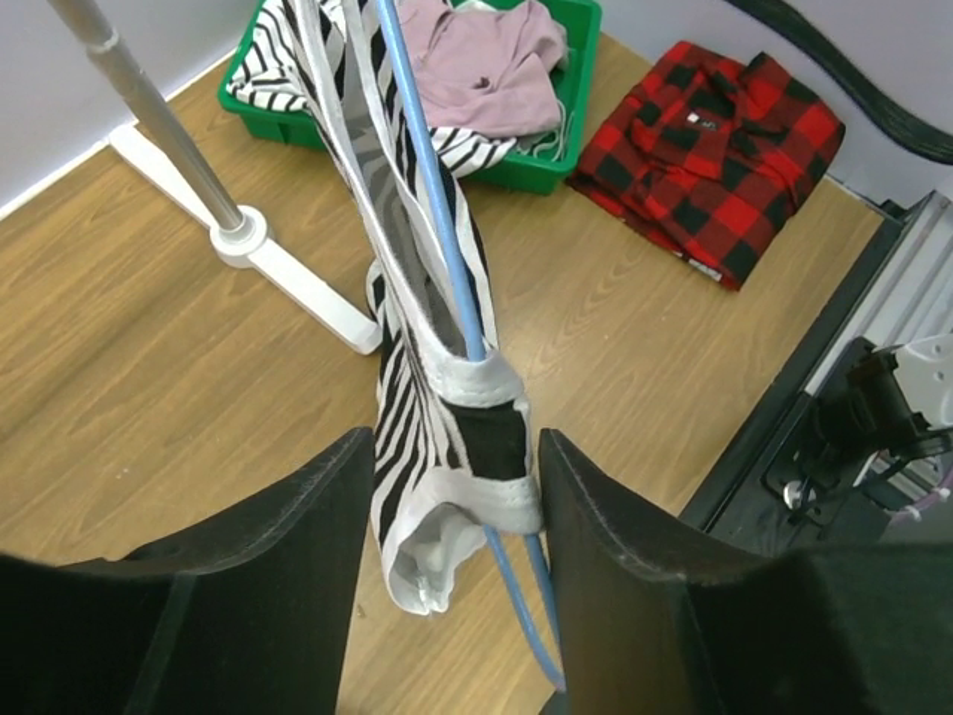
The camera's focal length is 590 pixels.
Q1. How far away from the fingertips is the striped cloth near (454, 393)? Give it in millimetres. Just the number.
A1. 17

